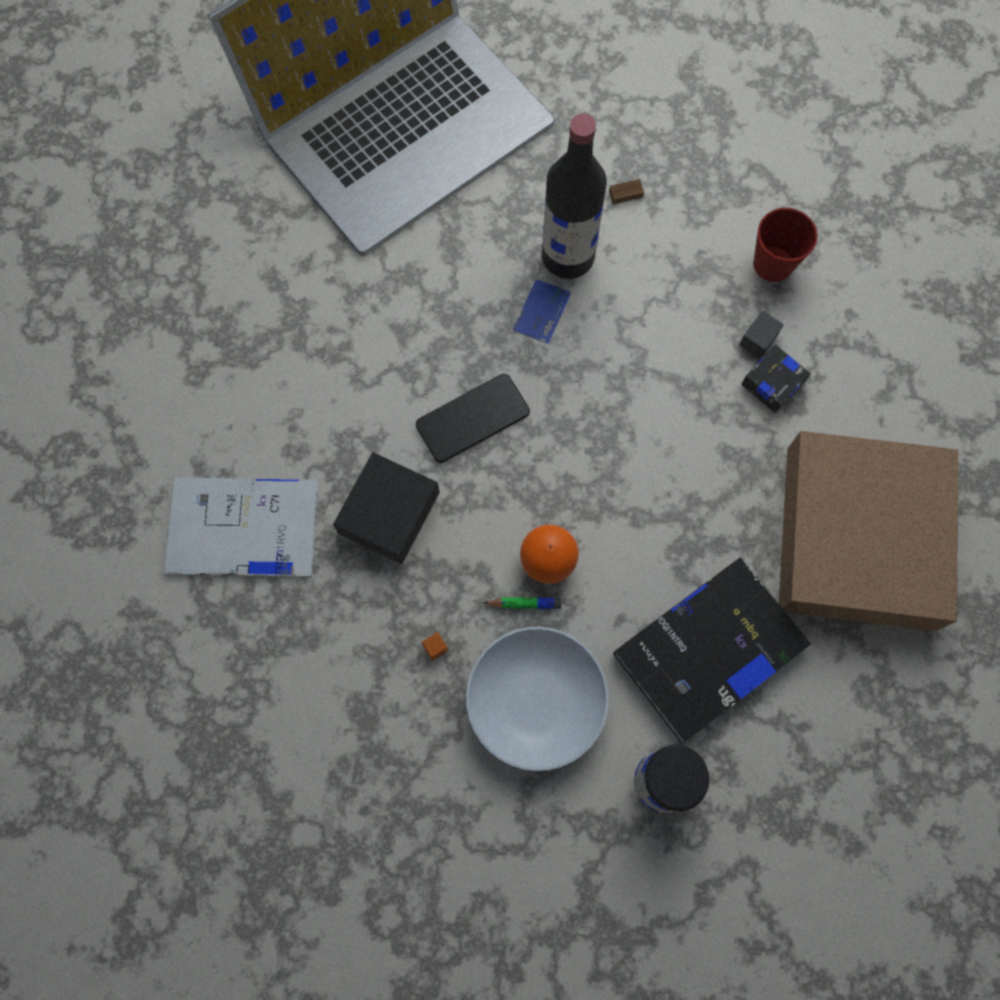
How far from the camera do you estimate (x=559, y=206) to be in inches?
53.97

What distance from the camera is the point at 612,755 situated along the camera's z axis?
1.35 metres

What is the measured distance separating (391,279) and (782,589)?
68.0 centimetres

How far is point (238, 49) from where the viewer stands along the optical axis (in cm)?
145.6

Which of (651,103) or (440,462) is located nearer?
(440,462)

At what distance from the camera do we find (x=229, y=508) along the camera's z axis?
56.55 inches

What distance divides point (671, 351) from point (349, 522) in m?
0.50

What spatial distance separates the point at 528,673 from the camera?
54.30 inches

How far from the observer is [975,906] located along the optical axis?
130.3 centimetres

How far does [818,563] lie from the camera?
1350 millimetres

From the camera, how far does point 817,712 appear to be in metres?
1.37

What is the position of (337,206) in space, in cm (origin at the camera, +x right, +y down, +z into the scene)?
(-23.1, -41.8, 155.9)

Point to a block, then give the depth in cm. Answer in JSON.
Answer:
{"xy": [626, 191], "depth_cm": 156.2}

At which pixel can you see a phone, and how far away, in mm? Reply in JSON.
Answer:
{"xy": [472, 418], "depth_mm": 1472}

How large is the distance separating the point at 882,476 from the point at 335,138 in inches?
35.41

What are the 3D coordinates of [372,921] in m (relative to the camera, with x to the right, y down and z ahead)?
(-0.151, 0.500, 1.301)

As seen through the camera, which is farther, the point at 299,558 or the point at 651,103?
the point at 651,103

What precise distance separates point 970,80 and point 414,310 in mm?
900

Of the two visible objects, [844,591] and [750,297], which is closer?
[844,591]
